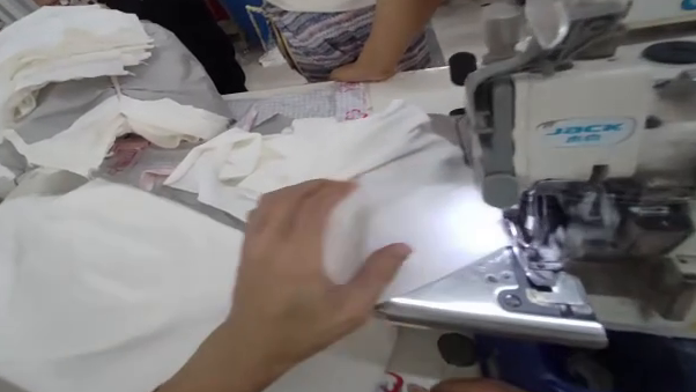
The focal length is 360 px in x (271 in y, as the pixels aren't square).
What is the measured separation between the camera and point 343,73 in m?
0.566

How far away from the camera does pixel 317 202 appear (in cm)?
23.5

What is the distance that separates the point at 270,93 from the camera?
1.886ft

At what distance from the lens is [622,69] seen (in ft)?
0.531

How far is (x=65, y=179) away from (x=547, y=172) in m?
0.622

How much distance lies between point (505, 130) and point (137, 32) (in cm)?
52.3

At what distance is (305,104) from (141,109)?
248 millimetres

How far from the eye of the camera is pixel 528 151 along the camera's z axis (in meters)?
0.195

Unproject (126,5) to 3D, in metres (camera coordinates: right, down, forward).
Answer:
(-0.535, -0.614, 0.697)

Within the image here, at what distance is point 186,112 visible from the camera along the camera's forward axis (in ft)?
1.510

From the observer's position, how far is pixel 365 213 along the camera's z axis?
0.950 feet

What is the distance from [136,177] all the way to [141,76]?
0.206 m

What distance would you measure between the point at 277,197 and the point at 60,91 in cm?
38.9

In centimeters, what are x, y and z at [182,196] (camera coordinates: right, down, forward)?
(-22.7, 0.6, 48.2)

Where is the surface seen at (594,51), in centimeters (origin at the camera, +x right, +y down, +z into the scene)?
(10.5, -8.4, 17.5)

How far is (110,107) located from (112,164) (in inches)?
6.88

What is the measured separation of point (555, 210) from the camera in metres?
0.233

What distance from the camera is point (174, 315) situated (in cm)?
33.5
